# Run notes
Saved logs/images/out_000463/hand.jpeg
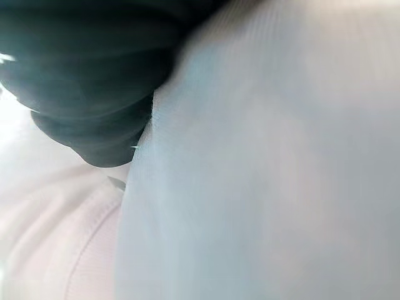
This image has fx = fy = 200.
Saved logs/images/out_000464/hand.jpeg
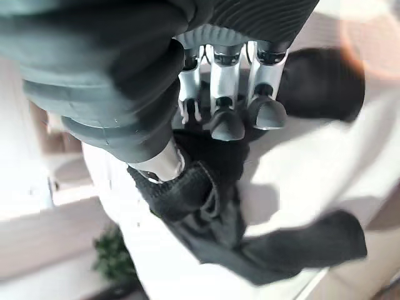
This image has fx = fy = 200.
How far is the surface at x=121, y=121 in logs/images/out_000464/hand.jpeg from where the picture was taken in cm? 6.3
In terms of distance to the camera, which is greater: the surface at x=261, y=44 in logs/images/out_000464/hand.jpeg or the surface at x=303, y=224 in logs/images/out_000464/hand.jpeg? surface at x=303, y=224 in logs/images/out_000464/hand.jpeg
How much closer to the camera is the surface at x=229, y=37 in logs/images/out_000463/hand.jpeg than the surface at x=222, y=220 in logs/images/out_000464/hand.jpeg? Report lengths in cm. 19.5
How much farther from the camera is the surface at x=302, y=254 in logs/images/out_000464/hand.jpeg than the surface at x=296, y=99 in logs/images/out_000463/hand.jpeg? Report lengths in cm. 19.8
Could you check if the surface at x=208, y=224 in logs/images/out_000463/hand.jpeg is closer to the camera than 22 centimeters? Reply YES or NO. YES.
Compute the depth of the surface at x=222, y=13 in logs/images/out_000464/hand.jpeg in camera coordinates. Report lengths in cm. 7.2
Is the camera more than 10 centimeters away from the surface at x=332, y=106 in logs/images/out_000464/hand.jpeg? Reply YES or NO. YES.
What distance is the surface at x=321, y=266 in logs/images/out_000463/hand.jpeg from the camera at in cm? 7.1
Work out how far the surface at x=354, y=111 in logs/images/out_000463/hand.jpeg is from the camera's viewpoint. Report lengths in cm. 6.8
